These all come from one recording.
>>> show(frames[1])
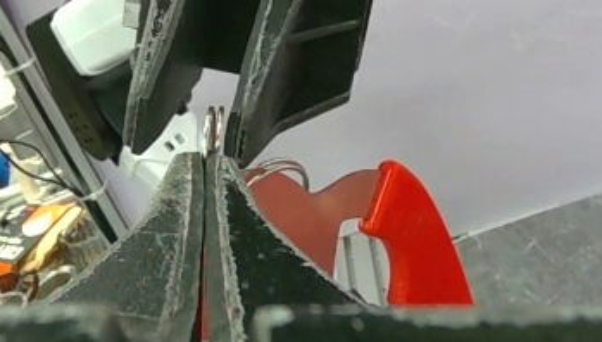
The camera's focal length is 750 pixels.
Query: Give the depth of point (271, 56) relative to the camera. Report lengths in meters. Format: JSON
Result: {"estimate_m": 0.172}
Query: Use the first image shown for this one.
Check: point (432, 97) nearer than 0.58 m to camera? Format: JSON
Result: {"estimate": false}
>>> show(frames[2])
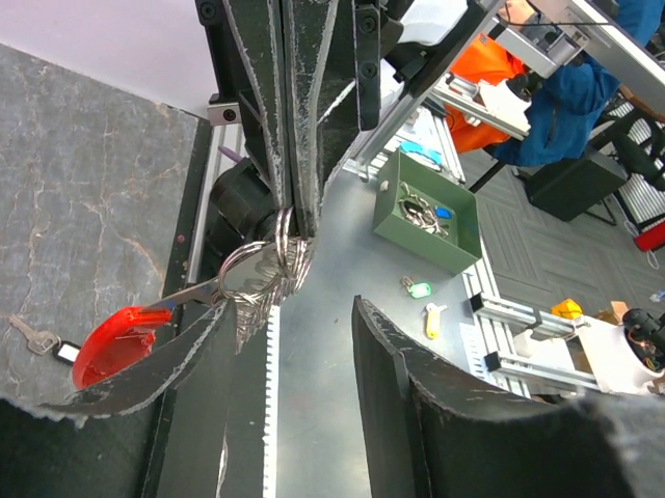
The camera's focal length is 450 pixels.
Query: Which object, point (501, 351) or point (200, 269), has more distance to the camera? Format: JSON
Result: {"estimate": "point (501, 351)"}
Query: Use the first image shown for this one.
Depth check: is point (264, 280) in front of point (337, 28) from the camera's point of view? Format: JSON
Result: {"estimate": true}
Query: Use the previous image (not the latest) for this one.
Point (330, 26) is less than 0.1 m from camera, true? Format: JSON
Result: {"estimate": false}
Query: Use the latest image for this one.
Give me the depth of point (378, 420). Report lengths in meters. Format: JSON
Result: {"estimate_m": 0.099}
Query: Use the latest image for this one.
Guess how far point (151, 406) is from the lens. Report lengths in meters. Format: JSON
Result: {"estimate_m": 0.062}
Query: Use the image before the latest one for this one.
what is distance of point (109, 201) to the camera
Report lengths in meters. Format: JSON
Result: {"estimate_m": 0.872}
